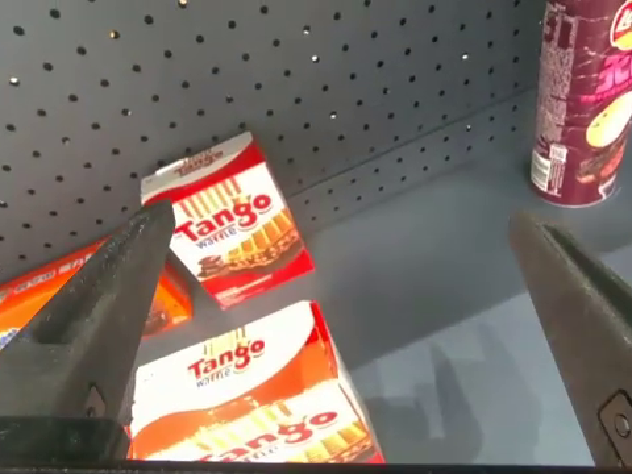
Identify whichever of point <245, 277> and point <478, 452> lies farther from the camera.
1: point <478, 452>
2: point <245, 277>
2

Identify whichever of point <65, 131> and point <400, 219> lies farther from the camera.
1: point <400, 219>
2: point <65, 131>
1

Identify whichever of point <319, 303> and point <507, 436> lies farther from the camera.
1: point <319, 303>
2: point <507, 436>
1

From the camera, how far is point <116, 196>?
1: 252mm
2: 362mm
3: 519mm
2

